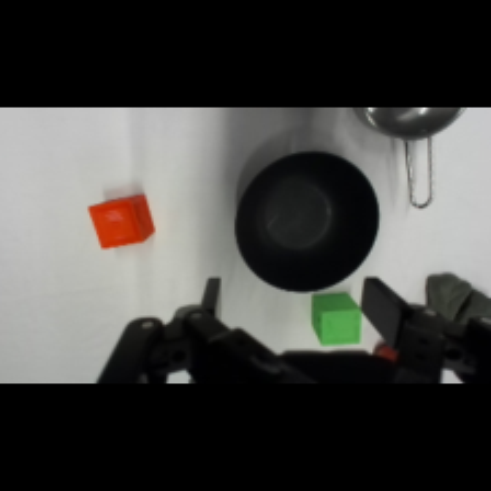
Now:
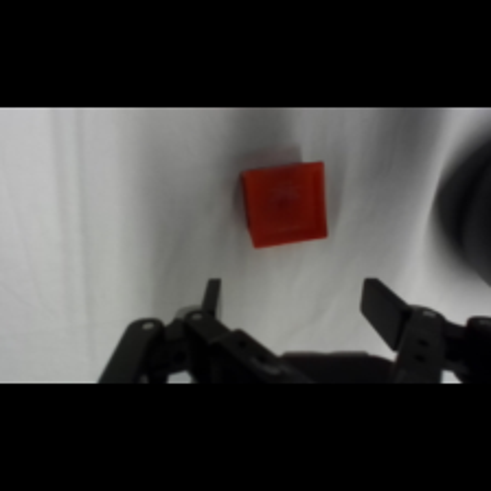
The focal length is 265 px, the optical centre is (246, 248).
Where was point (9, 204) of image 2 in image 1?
out of view
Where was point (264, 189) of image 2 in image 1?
[102, 216]
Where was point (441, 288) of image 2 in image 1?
hidden
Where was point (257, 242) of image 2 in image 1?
[105, 245]
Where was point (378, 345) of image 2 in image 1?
hidden
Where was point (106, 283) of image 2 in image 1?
[37, 271]
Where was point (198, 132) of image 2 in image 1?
[79, 180]
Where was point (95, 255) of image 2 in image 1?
[29, 254]
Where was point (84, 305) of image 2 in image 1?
[26, 285]
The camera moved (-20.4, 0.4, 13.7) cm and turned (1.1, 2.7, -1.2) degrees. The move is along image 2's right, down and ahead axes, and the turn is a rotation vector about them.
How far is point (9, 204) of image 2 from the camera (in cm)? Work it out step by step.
In image 1: out of view, so can't triangulate
Depth by eye ≈ 22.3 cm
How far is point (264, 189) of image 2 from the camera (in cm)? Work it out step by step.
In image 1: (102, 216)
Lens distortion: small
Without the rotation = (102, 216) rotated by (-1.1, -2.7, 1.2) degrees = (86, 217)
Shift in x = 86 - 264 = -178 px
Pixels from centre = 86 - 246 = -160 px
Depth = (focal length · move right - pixels from centre · move ahead) / shift = (265 · (-20.4) - (-160) · 13.7) / (-178) = (-5406 - (-2192)) / (-178) = -3214 / (-178) = 18.1 cm
